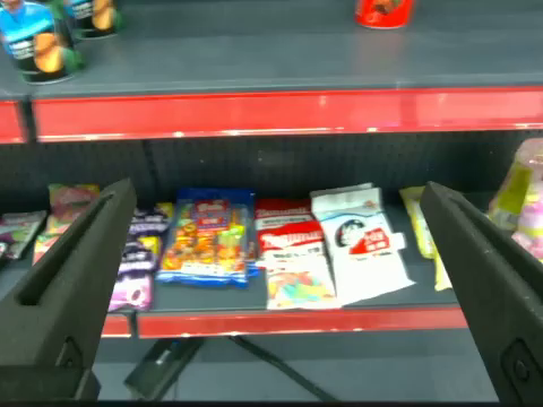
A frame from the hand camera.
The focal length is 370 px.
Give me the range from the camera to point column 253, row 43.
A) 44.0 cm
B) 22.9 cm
A) 44.0 cm
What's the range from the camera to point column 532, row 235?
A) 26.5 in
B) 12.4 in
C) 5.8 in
A) 26.5 in
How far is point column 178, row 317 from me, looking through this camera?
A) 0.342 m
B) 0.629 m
B) 0.629 m
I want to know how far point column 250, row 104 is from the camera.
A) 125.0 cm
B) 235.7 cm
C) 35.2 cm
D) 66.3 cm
C) 35.2 cm
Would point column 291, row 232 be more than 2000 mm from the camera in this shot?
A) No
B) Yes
A) No
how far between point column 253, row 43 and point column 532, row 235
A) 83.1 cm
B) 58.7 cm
B) 58.7 cm
